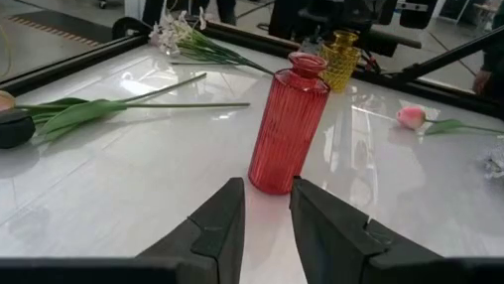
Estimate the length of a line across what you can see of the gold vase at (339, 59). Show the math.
Actual size ~ 6.8 cm
Edge pixels: (320, 51), (355, 67)
Size in pixels = sqrt((355 - 320)**2 + (67 - 51)**2) = 38 px
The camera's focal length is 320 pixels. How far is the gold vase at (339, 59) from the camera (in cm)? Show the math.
Distance = focal length * actual size / size in pixels = 320 * 6.8 / 38 = 57.3 cm
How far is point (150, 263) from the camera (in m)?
0.035
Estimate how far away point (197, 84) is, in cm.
51.1
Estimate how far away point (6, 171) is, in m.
0.285
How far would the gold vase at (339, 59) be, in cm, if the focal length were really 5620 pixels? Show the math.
Distance = focal length * actual size / size in pixels = 5620 * 6.8 / 38 = 1005.7 cm
